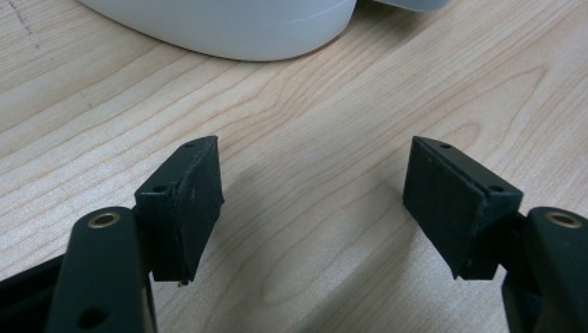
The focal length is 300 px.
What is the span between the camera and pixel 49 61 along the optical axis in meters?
0.130

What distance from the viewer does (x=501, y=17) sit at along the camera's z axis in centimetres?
14.7

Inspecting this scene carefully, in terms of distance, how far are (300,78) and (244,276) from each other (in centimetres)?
8.2

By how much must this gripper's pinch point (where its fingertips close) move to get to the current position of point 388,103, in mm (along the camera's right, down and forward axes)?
(29, -28, 12)

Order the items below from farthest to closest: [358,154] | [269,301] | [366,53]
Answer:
1. [366,53]
2. [358,154]
3. [269,301]

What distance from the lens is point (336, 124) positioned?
0.118m

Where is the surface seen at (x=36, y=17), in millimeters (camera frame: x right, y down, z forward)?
(-122, -71, 142)

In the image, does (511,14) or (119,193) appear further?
(511,14)

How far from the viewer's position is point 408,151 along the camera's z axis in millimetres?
114

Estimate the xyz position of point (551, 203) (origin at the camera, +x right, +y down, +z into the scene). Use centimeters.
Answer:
(9.1, 1.3, 10.6)

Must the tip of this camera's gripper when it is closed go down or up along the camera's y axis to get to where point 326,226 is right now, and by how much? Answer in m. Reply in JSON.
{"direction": "down", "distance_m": 0.018}

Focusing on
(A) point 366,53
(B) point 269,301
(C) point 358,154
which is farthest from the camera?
(A) point 366,53

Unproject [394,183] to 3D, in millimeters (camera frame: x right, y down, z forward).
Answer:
(36, 6, 108)

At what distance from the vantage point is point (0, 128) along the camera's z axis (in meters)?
0.115

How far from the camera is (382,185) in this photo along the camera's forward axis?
10.8 centimetres

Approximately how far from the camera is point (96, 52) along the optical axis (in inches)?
5.23

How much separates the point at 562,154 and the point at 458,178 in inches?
3.05

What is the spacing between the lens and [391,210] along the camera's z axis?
0.340 ft

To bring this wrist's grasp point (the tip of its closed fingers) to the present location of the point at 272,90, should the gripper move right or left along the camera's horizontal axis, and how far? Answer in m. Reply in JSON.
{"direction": "left", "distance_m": 0.019}

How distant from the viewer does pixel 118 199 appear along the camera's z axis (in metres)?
0.104

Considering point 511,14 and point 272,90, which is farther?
point 511,14

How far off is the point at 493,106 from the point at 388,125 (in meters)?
0.046

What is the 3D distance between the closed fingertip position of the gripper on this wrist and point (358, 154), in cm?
1.6

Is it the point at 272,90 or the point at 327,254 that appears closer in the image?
the point at 327,254

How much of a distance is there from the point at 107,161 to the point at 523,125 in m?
0.161

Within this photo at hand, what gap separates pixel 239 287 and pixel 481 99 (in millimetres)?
120

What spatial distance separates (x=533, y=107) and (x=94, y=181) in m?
0.173
